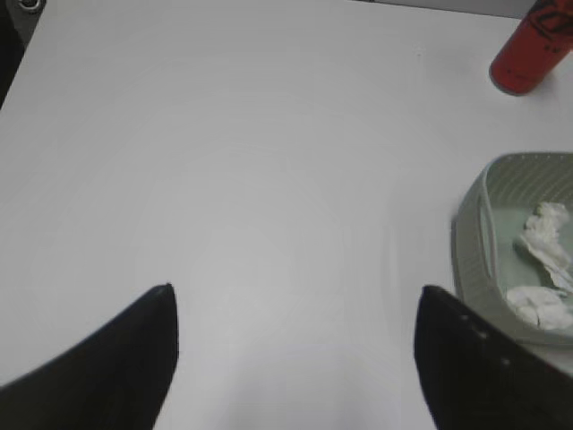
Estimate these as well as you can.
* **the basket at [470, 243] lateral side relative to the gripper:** Right
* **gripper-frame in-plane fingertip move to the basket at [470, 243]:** 15 centimetres to the right; 9 centimetres down
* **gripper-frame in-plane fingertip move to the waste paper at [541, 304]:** 22 centimetres to the right; 15 centimetres down
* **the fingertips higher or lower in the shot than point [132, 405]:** Higher
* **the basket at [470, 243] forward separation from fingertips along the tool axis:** 24 centimetres
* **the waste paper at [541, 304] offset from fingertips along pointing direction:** 24 centimetres
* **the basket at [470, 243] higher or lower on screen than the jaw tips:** Higher
